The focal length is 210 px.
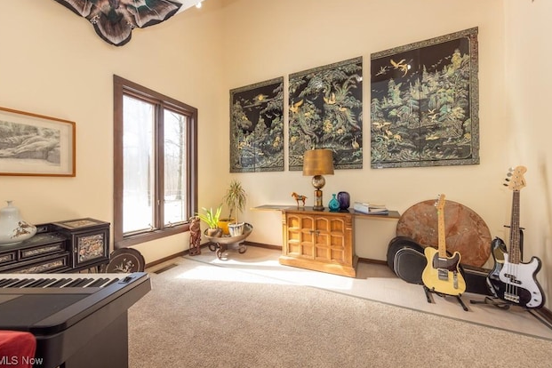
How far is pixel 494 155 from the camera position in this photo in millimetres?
2532

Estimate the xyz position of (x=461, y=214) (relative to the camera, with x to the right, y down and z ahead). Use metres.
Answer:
(2.36, 0.39, 2.64)

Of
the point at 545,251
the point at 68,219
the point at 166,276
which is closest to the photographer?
the point at 545,251

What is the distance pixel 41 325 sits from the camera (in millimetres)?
647

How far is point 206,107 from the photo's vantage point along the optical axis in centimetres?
399

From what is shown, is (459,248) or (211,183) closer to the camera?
(459,248)

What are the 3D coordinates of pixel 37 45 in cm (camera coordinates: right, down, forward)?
(-234, -136, 208)

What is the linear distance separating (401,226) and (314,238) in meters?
1.23

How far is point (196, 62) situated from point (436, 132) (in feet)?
13.0

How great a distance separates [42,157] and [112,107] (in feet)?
3.03

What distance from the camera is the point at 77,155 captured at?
7.72 feet

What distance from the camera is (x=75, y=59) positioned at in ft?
7.64

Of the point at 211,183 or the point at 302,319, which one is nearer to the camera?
the point at 302,319

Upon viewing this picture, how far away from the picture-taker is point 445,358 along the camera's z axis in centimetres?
143

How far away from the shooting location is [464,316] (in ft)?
6.05

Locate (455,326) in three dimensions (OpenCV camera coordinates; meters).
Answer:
(1.48, 1.17, 1.73)

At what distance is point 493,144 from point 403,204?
1231 millimetres

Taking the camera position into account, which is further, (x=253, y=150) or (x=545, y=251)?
(x=253, y=150)

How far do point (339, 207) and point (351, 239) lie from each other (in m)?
0.47

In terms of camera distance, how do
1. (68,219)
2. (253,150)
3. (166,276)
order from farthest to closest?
(253,150) → (166,276) → (68,219)

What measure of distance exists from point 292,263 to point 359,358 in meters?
1.61

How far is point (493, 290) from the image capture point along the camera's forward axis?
6.49 feet

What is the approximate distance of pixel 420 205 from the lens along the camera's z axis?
2.83 metres
